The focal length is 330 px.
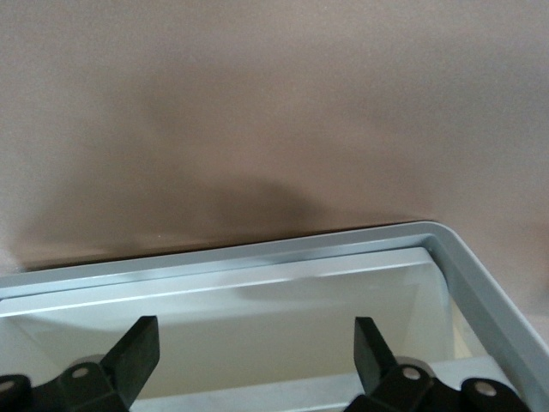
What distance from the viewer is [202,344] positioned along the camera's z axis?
21.8 centimetres

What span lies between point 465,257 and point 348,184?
7.3 cm

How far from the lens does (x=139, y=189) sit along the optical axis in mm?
175

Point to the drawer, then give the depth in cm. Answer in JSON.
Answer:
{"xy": [257, 257], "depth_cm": 18.9}

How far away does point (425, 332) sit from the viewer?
0.668 feet

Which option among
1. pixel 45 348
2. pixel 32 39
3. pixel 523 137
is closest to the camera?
pixel 32 39

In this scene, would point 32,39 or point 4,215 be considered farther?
point 4,215

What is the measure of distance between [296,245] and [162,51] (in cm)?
11.7

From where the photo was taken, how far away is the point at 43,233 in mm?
190

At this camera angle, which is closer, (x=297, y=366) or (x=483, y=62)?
(x=483, y=62)

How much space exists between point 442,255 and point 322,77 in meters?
0.12

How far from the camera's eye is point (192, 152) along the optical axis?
163 mm

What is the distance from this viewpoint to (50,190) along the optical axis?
0.17 meters

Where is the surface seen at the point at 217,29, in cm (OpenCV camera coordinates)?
(-2.4, -7.1, 13.1)

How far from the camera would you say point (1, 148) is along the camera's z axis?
158mm

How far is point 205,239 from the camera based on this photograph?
0.20 meters

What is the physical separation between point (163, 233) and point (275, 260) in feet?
0.22

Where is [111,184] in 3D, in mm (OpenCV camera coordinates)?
(-86, -13, 172)
